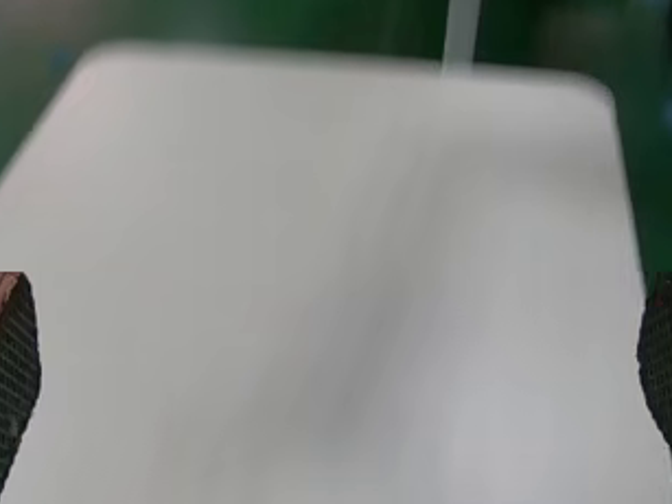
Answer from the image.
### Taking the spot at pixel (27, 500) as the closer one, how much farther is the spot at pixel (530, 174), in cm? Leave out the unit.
30.3

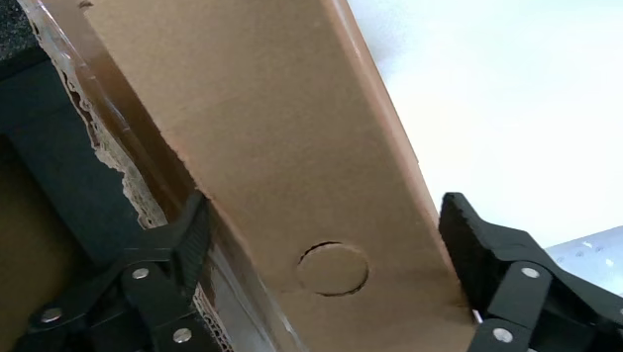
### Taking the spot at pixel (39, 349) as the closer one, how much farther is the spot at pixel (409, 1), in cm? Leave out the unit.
19.8

